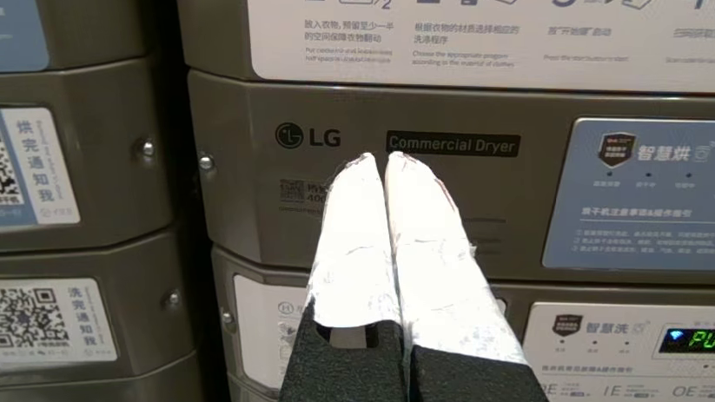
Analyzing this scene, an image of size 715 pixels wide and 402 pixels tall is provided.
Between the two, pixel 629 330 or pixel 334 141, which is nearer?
pixel 334 141

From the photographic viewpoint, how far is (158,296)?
1.455 ft

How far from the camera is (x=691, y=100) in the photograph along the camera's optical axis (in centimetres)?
31.5

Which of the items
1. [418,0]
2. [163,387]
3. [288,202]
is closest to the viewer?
[418,0]

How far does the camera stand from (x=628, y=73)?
1.007 feet

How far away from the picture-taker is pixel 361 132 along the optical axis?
32.9 cm

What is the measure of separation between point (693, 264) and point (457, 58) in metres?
0.21

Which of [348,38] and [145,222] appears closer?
[348,38]

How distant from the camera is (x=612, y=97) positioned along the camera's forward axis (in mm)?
315

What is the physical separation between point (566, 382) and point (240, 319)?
25.0 cm

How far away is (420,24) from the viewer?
11.67 inches

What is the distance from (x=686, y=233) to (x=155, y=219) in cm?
35.8

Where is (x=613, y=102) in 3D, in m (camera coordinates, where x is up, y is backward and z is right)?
(0.055, -0.317, 0.141)

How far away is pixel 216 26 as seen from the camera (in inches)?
12.21

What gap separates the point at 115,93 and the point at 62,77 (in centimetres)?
3.2

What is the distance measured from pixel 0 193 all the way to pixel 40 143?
50 mm

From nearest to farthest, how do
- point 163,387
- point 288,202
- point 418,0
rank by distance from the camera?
point 418,0
point 288,202
point 163,387

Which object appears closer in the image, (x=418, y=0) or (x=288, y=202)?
(x=418, y=0)

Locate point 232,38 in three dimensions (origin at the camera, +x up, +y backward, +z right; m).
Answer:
(0.090, -0.309, -0.070)

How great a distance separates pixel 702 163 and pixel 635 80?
0.234 feet

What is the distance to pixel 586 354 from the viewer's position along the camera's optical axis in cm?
41.4

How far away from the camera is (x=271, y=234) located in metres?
0.37

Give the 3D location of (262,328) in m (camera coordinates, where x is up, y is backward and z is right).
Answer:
(-0.095, -0.419, -0.071)
